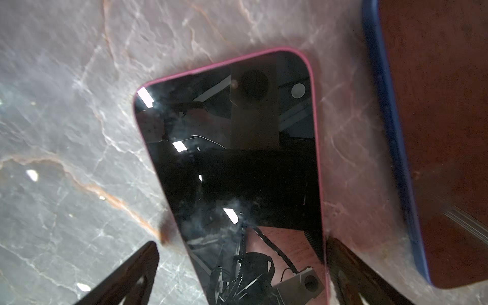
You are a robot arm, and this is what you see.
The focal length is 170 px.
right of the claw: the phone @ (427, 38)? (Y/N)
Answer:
Y
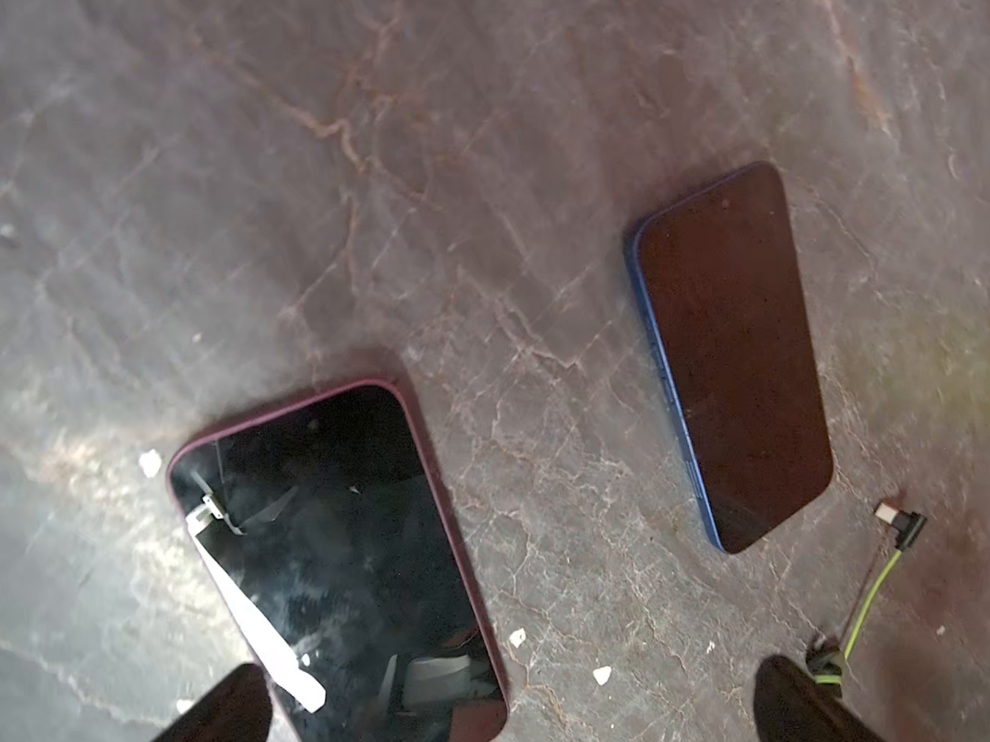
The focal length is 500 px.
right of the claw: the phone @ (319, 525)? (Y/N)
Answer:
N
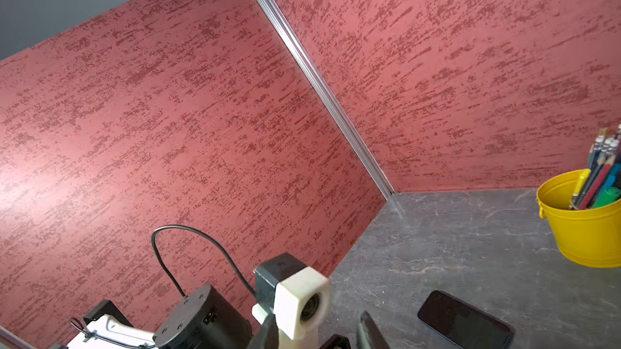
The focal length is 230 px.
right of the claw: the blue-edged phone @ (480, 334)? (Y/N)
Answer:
Y
